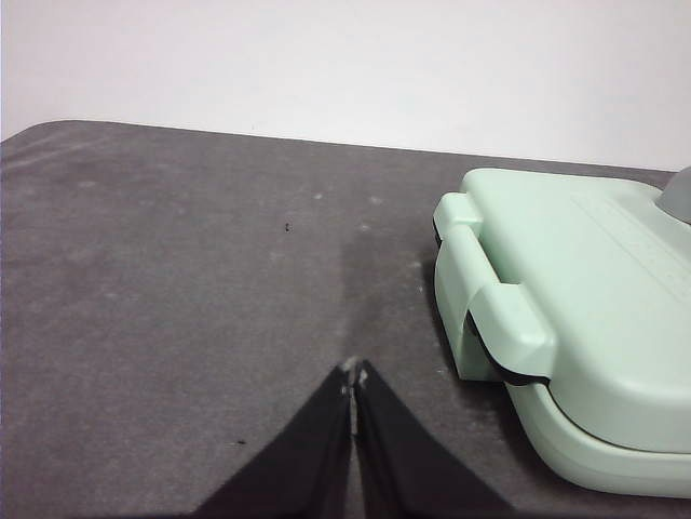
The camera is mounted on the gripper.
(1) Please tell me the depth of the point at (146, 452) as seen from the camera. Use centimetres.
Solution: 24.4 centimetres
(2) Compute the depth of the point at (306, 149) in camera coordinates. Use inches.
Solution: 26.9 inches
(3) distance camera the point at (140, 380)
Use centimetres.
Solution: 28.4 centimetres
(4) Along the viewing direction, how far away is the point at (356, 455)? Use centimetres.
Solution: 25.5 centimetres
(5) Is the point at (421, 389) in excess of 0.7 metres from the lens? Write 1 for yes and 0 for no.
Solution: 0
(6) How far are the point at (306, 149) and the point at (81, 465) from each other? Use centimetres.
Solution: 51.7 centimetres
